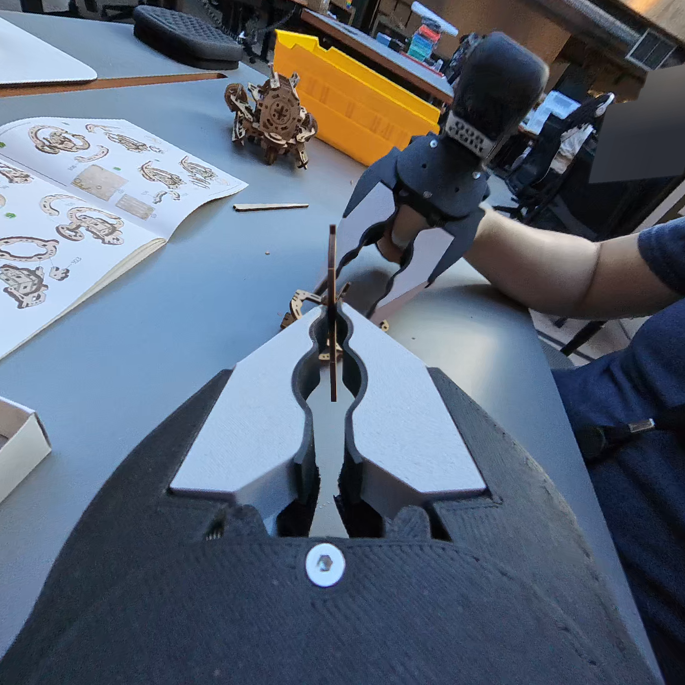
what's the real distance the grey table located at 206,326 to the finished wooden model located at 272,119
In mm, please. Around 308 millimetres.
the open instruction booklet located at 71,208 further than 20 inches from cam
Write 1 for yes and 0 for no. 0
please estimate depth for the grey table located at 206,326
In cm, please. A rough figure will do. Around 21 centimetres.
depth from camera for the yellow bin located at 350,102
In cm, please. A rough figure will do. Around 50 centimetres.
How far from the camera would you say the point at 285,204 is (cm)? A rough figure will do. Around 35 centimetres.
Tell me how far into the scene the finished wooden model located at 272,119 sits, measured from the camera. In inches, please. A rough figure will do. Around 15 inches.
